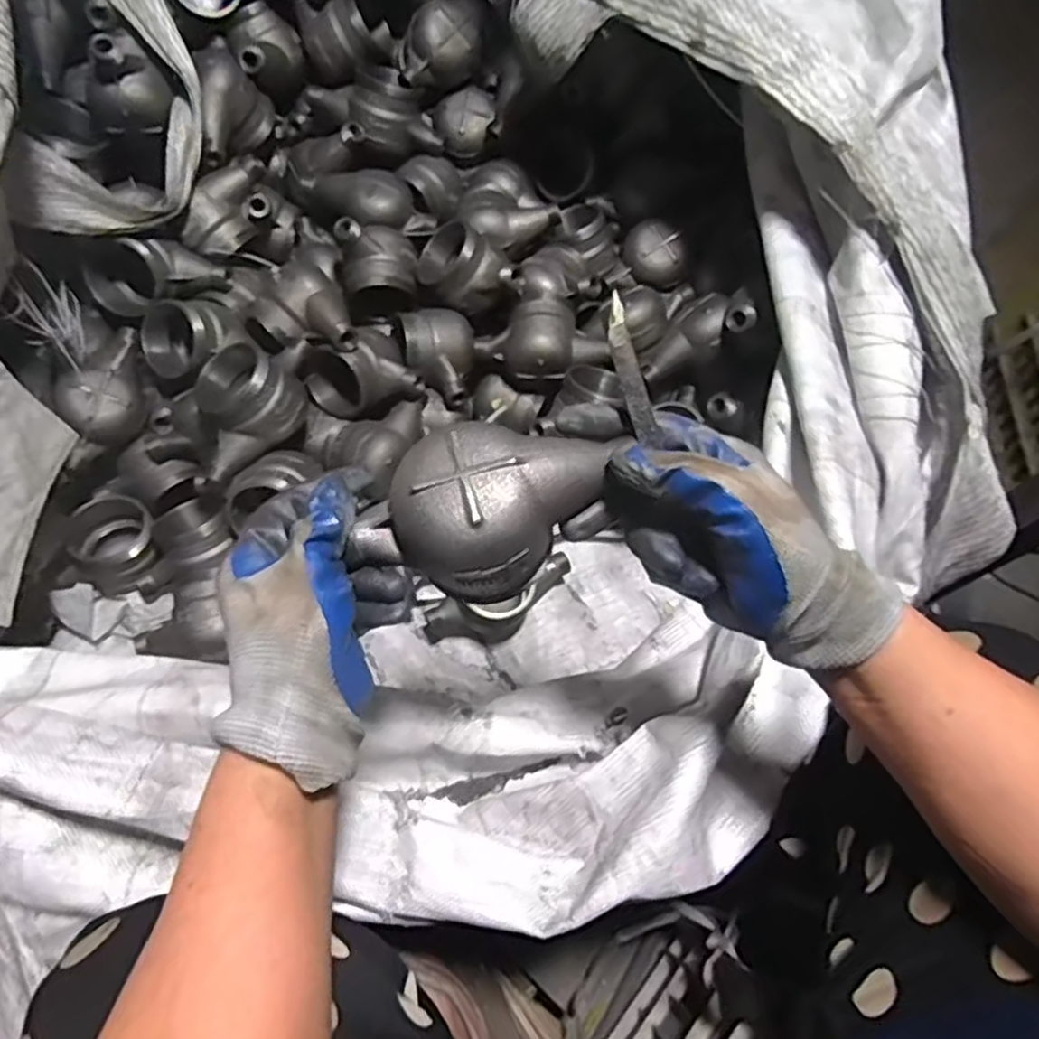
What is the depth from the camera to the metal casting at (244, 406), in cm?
68.2
